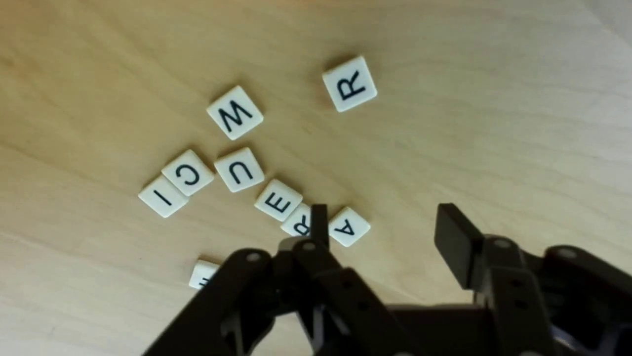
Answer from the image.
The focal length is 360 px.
Sorting the letter tiles @ [239, 169] and the tile @ [348, 226] by pixel row counted from the top, smallest first, which ends up first in the list: the letter tiles @ [239, 169] or the tile @ [348, 226]?
1: the letter tiles 2: the tile
-> 1
If you crop this photo from the top edge downward, is the tile @ [348, 226] the last of the two to be cut away, compared with the letter tiles @ [239, 169]?
1: yes 2: no
-> 1
Which way would a fan aimed from the letter tiles @ [239, 169] at the tile @ [348, 226] push the air, right or left as seen by the camera?
1: right 2: left
-> 1
